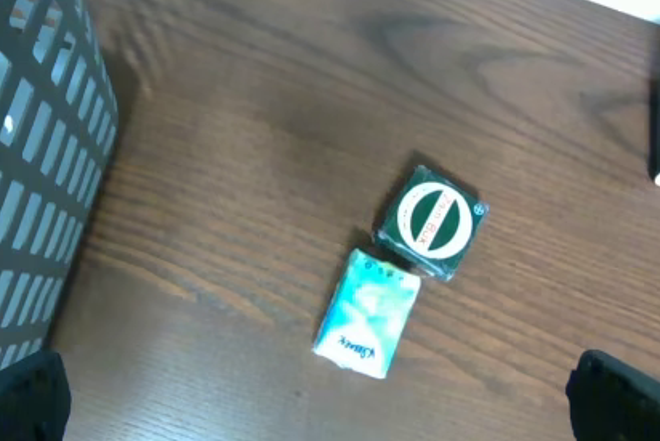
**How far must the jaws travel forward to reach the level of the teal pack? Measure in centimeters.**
22.0

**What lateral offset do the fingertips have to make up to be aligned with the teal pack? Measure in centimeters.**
right: 4.3

